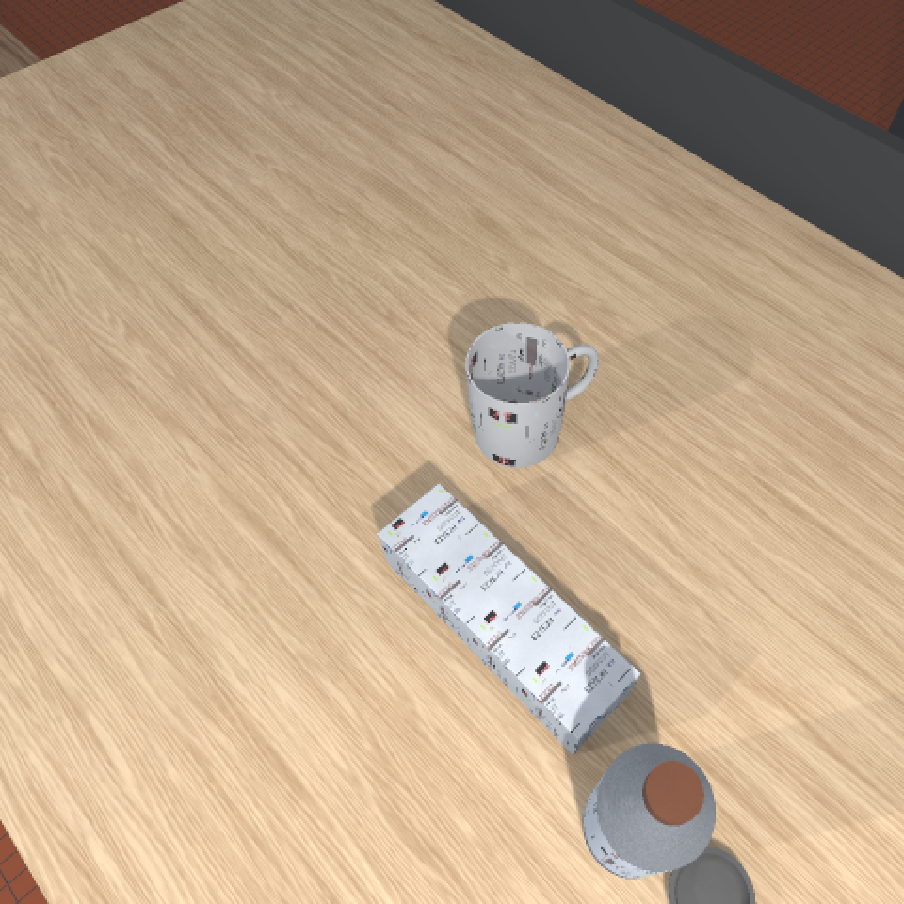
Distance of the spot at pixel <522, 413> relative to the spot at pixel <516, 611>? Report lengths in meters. 0.16 m.
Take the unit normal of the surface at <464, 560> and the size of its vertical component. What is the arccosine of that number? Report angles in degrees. 0 degrees.
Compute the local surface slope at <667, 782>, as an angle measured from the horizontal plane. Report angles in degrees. 0 degrees.
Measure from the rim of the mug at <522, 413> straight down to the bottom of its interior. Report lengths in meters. 0.10 m.
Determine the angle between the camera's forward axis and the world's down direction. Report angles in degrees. 32 degrees.
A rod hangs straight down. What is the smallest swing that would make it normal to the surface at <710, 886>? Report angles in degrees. 0 degrees.
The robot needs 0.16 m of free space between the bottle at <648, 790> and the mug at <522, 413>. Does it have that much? Yes.
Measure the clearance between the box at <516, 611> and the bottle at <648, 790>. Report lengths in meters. 0.03 m.
